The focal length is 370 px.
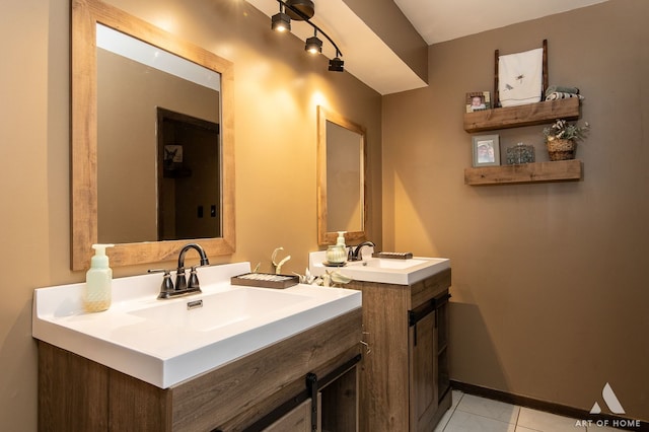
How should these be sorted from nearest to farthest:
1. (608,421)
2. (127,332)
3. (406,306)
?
(127,332) < (406,306) < (608,421)

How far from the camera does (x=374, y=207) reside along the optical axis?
2.96 m

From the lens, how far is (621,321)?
2.28 meters

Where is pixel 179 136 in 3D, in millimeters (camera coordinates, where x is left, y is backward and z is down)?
(584, -1482, -321)

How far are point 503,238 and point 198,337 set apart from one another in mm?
2402

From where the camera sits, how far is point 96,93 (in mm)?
1187

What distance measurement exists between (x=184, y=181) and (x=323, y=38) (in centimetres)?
124

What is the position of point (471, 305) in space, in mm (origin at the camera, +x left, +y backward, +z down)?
(-1095, -2744, 671)

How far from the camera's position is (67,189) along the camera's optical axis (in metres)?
1.12

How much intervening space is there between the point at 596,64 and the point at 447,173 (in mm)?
1132

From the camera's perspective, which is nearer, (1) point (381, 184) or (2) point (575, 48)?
(2) point (575, 48)

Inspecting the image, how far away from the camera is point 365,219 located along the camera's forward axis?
2.78 m

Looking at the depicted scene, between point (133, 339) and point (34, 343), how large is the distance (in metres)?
0.45

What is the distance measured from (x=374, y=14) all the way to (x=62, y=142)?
1.72 metres

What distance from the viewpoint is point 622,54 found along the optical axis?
2.28m

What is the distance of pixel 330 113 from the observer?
239 centimetres

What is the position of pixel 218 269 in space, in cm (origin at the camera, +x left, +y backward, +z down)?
(45, -156, 23)

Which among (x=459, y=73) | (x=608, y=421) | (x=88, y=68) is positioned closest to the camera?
(x=88, y=68)

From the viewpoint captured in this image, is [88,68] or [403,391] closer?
[88,68]

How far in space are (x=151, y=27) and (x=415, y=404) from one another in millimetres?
2097

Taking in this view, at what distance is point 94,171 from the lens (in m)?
1.17

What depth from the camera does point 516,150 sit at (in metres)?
2.52

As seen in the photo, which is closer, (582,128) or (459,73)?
(582,128)
